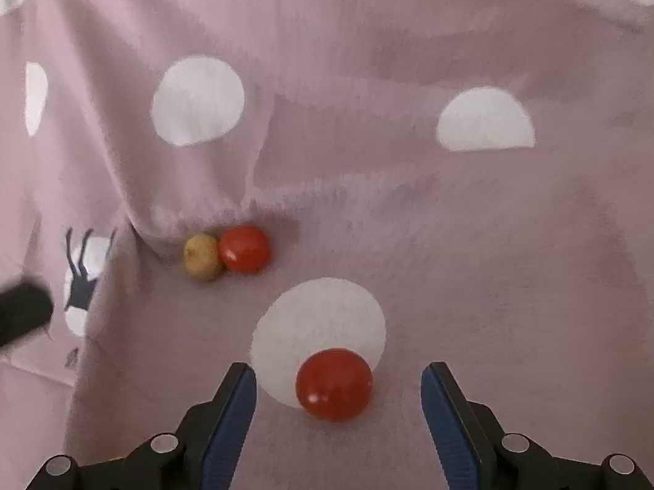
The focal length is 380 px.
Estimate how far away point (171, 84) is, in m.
0.220
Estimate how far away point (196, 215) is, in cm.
20.9
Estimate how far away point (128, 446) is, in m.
0.160
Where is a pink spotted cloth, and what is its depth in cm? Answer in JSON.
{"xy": [403, 34], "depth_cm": 19.7}
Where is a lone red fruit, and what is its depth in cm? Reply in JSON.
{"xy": [333, 384], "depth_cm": 14.1}
